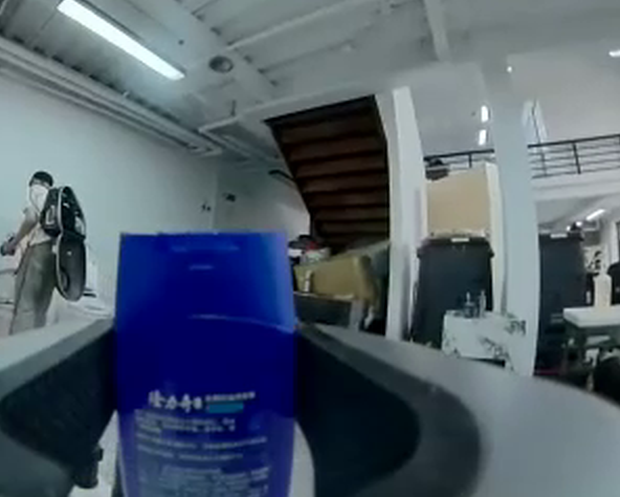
lens-to-pixel (89, 45) distance (m):
1.98
3D dist pixel (449, 91) to pixel (181, 152) (m):
4.29
depth reading for pixel (9, 93) (m):
1.75
pixel (388, 47)-to-pixel (181, 152) depth gap (m):
1.41
range pixel (122, 103) to pixel (311, 179) (m):
2.51
pixel (122, 103) distance from lens (m):
2.49
pixel (449, 91) distance from viewpoint (m):
4.75
